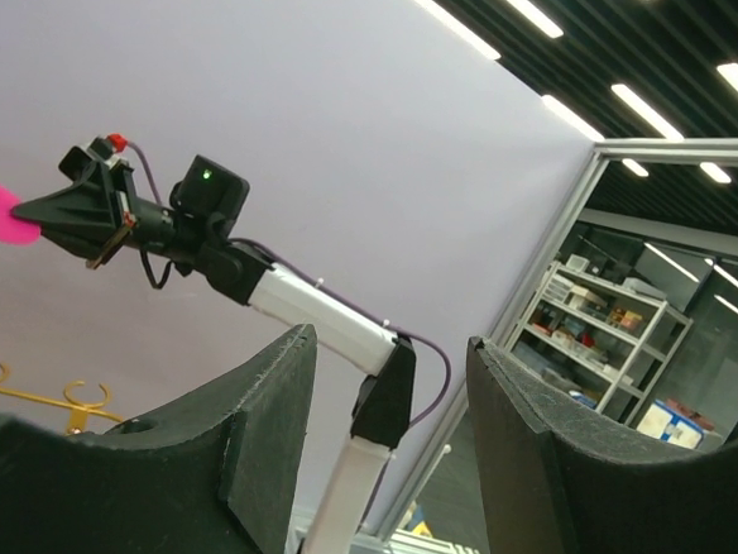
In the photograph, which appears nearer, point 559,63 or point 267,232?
point 267,232

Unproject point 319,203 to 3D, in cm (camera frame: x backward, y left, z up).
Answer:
(-84.3, 8.4, 12.5)

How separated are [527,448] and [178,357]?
0.85 m

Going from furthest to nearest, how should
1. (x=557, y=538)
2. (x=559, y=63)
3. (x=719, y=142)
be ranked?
(x=559, y=63) → (x=719, y=142) → (x=557, y=538)

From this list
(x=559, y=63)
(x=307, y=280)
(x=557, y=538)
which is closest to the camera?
(x=557, y=538)

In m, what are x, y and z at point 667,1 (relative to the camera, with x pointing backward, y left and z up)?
(-2.190, -1.379, 1.270)

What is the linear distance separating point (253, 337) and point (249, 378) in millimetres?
796

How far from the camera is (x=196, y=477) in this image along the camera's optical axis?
61mm

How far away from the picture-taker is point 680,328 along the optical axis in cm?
416.9

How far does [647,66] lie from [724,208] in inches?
70.34

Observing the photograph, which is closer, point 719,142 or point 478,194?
point 719,142

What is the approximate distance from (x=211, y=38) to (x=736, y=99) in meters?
2.89

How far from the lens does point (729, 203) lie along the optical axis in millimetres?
3654

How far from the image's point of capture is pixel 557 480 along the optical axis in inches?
2.51

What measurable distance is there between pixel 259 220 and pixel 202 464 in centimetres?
78.7

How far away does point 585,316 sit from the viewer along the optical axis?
184.05 inches

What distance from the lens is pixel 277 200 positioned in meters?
0.82

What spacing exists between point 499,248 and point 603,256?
179.89 inches

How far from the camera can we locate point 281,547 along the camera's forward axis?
0.11 meters

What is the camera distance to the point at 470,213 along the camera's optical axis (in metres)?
0.92

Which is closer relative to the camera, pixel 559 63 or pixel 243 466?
pixel 243 466

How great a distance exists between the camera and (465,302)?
0.97 m

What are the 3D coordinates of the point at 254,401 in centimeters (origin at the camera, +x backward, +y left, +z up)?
(-8.8, 2.0, -2.2)
